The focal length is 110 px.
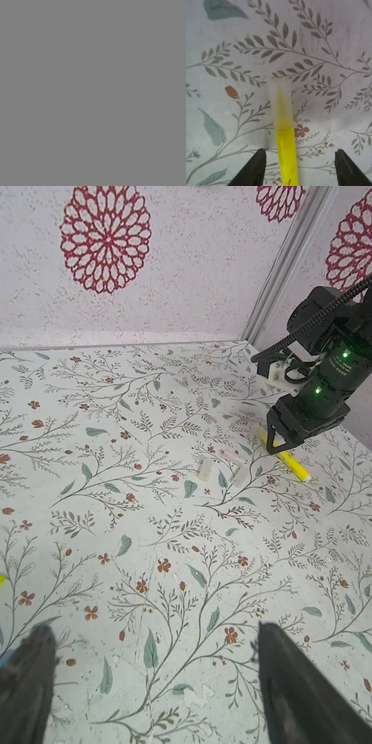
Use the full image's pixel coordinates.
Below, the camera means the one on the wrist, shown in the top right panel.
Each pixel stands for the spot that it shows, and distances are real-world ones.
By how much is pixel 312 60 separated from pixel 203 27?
0.071m

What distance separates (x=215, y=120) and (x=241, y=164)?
46 mm

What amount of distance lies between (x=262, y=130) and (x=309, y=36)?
0.079 m

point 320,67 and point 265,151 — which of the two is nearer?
point 320,67

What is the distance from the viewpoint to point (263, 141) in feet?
0.341

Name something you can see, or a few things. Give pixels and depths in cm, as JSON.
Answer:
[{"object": "yellow pen", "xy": [287, 159], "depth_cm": 9.8}]

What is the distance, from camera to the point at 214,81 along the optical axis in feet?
0.286

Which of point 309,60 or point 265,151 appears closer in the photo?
point 309,60

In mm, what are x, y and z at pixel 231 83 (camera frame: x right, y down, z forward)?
(-32, -6, 88)

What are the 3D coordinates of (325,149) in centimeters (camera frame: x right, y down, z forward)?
(4.8, 5.5, 11.0)

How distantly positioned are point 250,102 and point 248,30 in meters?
0.047

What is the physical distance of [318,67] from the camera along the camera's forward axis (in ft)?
0.275

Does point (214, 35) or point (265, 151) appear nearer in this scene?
point (214, 35)

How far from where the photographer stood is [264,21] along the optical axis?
0.075m

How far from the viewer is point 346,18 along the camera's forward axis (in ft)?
0.239

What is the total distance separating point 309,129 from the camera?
0.333 ft

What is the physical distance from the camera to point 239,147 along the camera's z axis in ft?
0.345

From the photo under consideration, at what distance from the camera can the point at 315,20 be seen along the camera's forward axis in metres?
0.074
